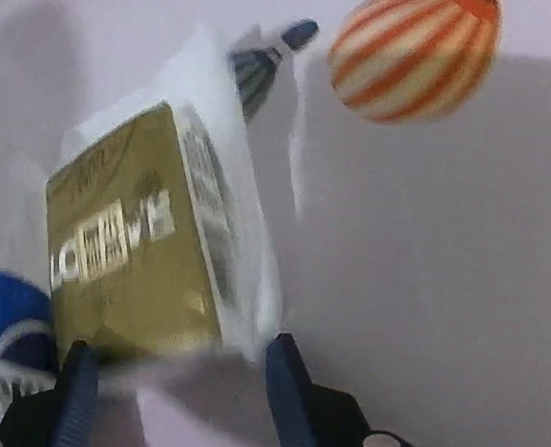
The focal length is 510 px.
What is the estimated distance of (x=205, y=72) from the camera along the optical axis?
0.18m

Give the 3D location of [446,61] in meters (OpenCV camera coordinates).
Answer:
(0.056, -0.051, 0.151)

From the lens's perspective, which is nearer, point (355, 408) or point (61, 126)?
point (355, 408)

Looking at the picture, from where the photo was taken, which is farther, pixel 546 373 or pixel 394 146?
pixel 394 146

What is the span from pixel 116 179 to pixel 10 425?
0.08m

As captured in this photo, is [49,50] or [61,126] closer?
[61,126]

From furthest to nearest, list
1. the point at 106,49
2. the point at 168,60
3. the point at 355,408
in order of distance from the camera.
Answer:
the point at 106,49 → the point at 168,60 → the point at 355,408

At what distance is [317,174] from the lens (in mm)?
154

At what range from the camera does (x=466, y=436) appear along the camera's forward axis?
10.4 cm

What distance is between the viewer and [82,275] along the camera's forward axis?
0.13m

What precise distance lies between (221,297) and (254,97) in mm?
91

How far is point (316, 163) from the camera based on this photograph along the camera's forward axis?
15.6cm

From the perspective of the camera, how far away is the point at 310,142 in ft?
0.53

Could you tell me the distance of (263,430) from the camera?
0.13 metres

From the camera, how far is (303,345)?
0.13 m

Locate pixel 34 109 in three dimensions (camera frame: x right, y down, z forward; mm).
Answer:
(-135, -66, 258)

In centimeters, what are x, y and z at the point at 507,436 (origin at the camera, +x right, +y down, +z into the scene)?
(5.5, 4.7, 10.0)

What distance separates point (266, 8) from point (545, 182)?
13.4cm

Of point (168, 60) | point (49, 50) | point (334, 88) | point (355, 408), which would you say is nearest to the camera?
point (355, 408)

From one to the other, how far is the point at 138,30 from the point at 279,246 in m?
0.16

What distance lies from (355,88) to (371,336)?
0.08 metres

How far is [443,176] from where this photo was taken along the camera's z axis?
136mm
